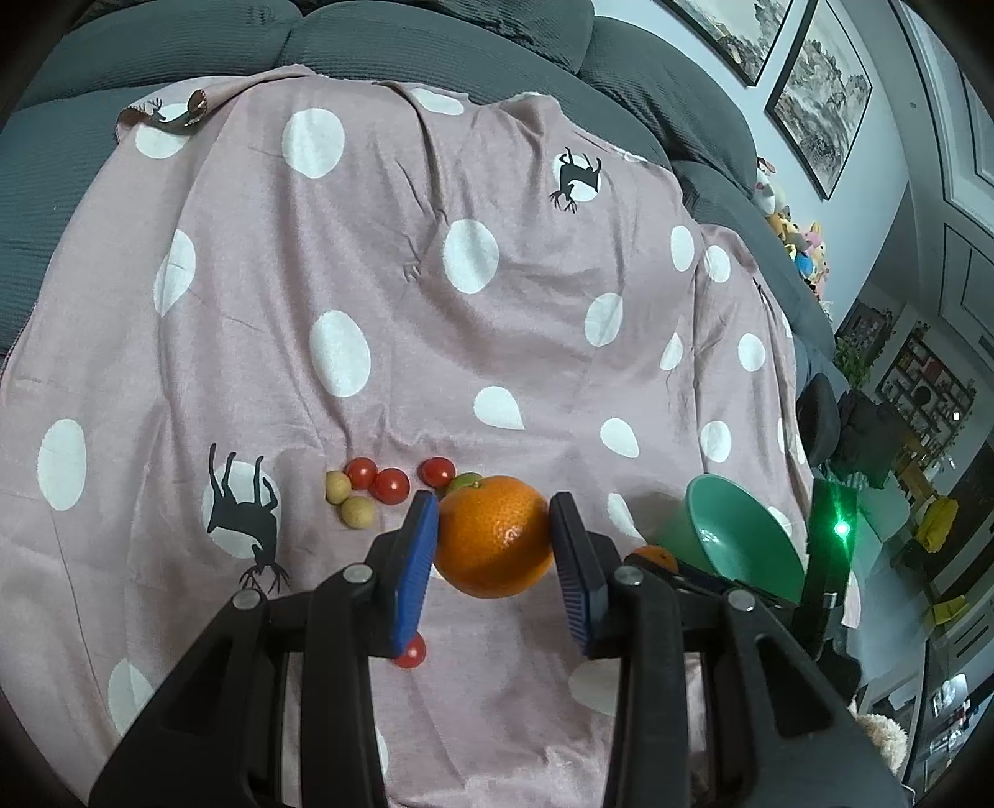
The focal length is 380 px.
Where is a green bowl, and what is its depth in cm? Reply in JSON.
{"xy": [719, 531], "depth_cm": 41.3}
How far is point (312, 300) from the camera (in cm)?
27.7
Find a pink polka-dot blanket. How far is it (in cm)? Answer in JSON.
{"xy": [309, 273], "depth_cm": 27.3}
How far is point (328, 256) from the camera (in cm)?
28.5
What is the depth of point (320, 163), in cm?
25.8
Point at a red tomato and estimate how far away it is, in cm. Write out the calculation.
Position in the image: (391, 486)
Opposite edges: (383, 503), (400, 469)
Span in the image = sqrt((400 - 383)**2 + (503 - 469)**2) = 38 px
True span ~ 3.1 cm
Depth = focal length * true span / span in the image = 380 * 3.1 / 38 = 31.0 cm
